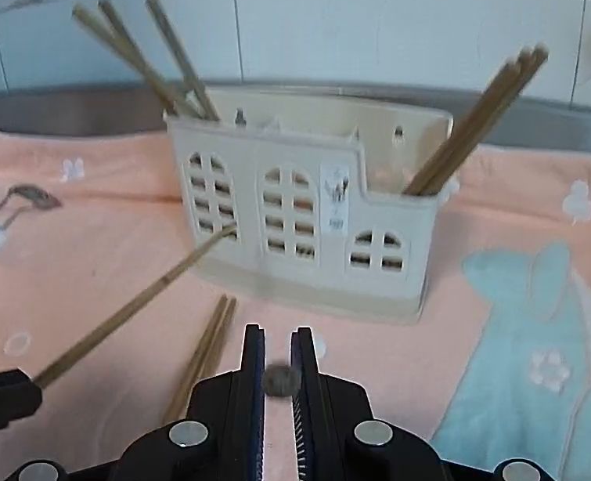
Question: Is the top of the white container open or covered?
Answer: Open

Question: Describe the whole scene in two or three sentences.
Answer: A white plastic utensil holder with arched cutouts stands on a pink and light blue patterned cloth, with thin wooden sticks that look like chopsticks in it. More sticks are in front of it, one of them held by a black gripper at the left. Black gripper parts fill the bottom of the view, and a pale wall is behind.

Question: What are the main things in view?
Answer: White plastic holder, wooden sticks, patterned cloth, shiny metal utensil at the left edge, black gripper parts, pale wall

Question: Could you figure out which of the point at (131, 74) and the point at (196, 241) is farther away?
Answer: the point at (131, 74)

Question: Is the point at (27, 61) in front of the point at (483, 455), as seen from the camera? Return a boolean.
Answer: false

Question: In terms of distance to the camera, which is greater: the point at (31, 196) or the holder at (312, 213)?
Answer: the point at (31, 196)

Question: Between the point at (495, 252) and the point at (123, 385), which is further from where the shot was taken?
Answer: the point at (495, 252)

